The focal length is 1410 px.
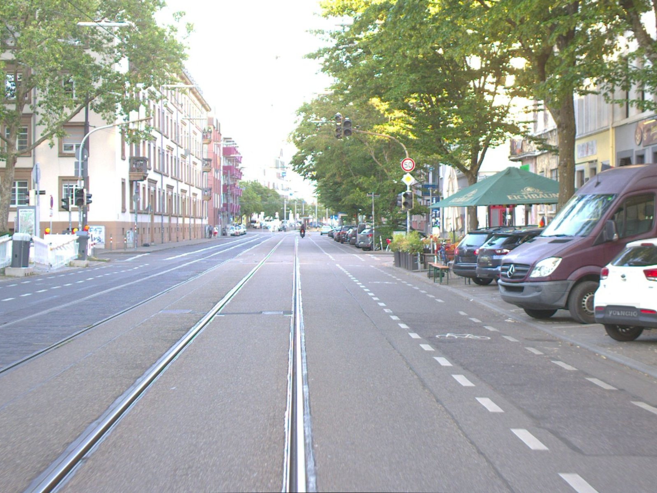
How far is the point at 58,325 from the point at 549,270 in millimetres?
7899

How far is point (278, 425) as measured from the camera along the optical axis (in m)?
10.7

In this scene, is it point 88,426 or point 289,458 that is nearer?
point 289,458

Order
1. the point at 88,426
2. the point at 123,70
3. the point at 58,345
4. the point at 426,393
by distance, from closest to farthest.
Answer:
the point at 88,426 → the point at 426,393 → the point at 58,345 → the point at 123,70

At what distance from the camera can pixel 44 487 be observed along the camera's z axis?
834 cm

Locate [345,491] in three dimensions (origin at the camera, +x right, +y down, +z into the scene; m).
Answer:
(0.10, 1.40, 8.14)

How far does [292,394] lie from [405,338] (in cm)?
715

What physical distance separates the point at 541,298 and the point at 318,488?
1489 centimetres

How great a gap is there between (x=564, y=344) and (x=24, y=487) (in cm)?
1247

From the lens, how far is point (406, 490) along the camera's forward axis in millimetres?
8188

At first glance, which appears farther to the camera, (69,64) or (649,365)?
(69,64)

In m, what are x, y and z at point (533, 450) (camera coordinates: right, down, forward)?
(1.43, 1.42, 9.86)

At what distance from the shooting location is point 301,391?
42.6 feet

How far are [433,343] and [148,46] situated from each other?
62.6 metres

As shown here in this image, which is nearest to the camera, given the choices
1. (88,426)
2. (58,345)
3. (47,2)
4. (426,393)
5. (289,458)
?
(289,458)

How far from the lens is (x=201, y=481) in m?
8.40

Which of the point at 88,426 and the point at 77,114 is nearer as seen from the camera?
the point at 88,426

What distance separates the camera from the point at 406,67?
1977 inches

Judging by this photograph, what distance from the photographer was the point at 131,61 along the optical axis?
78.6 m

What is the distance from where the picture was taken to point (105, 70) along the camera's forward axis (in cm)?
7512

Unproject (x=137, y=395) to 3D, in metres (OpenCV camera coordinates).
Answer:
(-1.71, 1.33, 12.61)

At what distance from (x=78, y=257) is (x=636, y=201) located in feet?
116

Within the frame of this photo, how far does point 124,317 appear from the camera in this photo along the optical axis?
2359 cm
